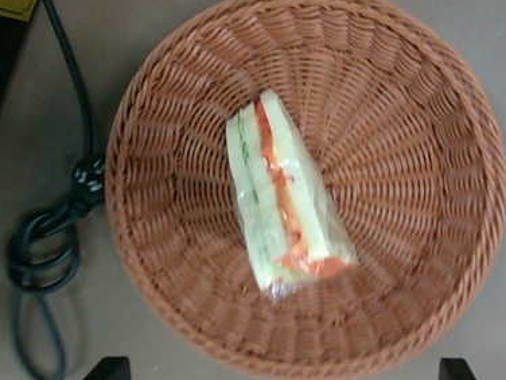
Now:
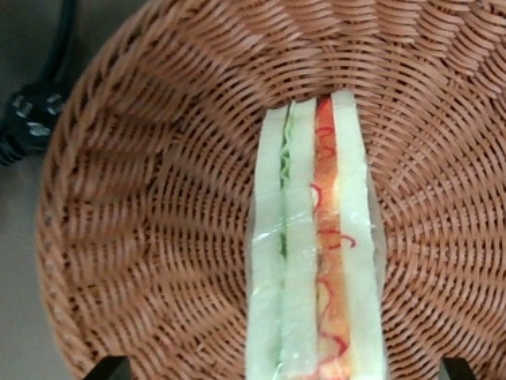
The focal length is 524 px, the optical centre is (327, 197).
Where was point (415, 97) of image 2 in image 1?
[316, 77]
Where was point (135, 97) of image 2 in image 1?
[144, 144]
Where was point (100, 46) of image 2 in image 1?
[112, 122]
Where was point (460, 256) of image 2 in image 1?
[384, 168]
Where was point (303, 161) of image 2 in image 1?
[254, 143]
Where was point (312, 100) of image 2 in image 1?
[251, 104]
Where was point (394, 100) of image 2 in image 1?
[304, 84]
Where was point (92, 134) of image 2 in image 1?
[127, 175]
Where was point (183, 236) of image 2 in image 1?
[207, 221]
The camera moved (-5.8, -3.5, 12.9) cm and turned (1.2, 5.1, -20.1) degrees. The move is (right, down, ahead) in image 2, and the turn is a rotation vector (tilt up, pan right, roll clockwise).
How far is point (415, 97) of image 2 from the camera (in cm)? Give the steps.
In image 1: (316, 77)
Lens distortion: small
Corrected for the turn = (316, 77) rotated by (-1.2, -5.1, 20.1) degrees = (310, 83)
Disparity in x = 310 − 415 = -105 px
Pixels from centre = 310 − 327 = -17 px
Depth = (focal length × move right − pixels from centre × move ahead) ÷ disparity = (524 × (-5.8) − (-17) × 12.9) ÷ (-105) = (-3039.2 − (-219.3)) ÷ (-105) = -2819.9 ÷ (-105) = 26.9 cm
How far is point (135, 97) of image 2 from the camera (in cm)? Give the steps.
In image 1: (144, 144)
Lens distortion: small
Corrected for the turn = (144, 144) rotated by (-1.2, -5.1, 20.1) degrees = (120, 84)
Disparity in x = 120 − 135 = -15 px
Pixels from centre = 120 − 327 = -207 px
Depth = (focal length × move right − pixels from centre × move ahead) ÷ disparity = (524 × (-5.8) − (-207) × 12.9) ÷ (-15) = (-3039.2 − (-2670.3)) ÷ (-15) = -368.9 ÷ (-15) = 24.6 cm
